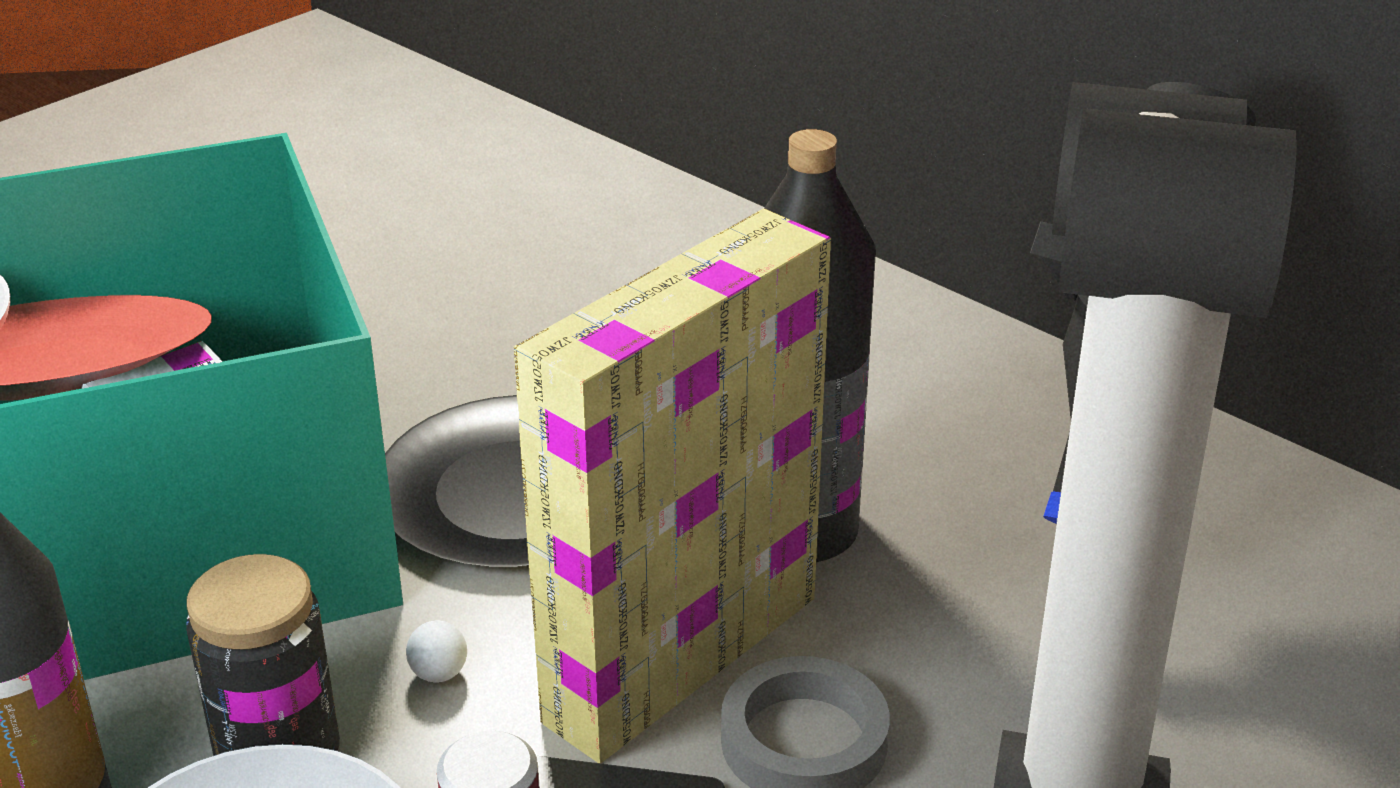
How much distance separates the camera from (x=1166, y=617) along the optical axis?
873mm

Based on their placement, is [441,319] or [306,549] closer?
[306,549]

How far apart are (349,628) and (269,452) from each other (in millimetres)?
153

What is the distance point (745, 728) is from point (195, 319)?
1.578 ft

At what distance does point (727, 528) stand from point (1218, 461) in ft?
1.50

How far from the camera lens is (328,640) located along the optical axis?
123.5cm

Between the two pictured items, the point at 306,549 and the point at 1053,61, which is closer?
the point at 306,549

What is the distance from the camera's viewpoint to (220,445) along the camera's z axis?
1144 millimetres

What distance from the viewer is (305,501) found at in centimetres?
118.9

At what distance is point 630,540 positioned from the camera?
107.0 centimetres

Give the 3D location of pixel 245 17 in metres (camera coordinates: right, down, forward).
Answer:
(-0.961, -0.796, 3.880)

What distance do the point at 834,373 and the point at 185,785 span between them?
47.9 cm

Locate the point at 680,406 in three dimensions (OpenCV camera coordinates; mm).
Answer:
(-11, 7, 1055)

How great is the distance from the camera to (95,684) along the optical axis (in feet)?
3.94

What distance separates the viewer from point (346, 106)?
1.91 m

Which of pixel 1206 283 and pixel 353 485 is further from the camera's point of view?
pixel 353 485

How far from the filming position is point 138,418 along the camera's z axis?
1113 millimetres

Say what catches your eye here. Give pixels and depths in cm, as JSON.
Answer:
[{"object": "jar", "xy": [261, 656], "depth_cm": 105.5}, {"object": "box", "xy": [672, 475], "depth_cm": 107.6}]
